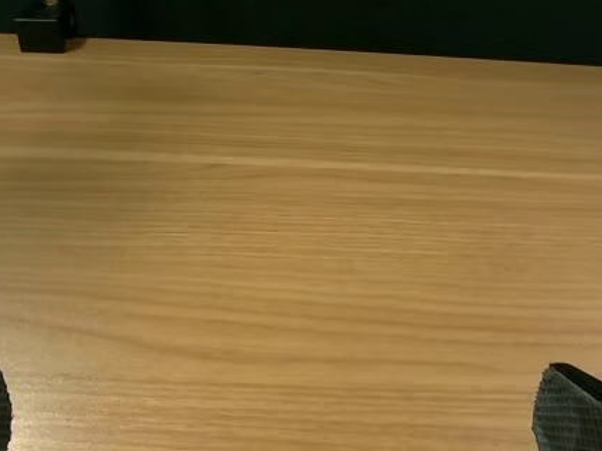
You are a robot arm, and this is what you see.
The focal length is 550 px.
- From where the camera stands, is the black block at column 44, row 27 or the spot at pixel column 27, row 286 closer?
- the spot at pixel column 27, row 286
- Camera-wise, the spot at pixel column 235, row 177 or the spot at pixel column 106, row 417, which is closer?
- the spot at pixel column 106, row 417
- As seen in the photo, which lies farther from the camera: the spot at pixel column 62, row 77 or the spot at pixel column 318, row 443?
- the spot at pixel column 62, row 77
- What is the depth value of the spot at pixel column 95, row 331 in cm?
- 28.0 cm
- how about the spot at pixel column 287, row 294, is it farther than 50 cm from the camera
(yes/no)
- no
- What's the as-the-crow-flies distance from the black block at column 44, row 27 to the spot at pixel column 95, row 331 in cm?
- 38.5 cm
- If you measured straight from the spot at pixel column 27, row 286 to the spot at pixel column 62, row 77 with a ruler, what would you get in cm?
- 27.7 cm
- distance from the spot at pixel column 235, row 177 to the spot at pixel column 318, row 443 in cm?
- 20.6 cm
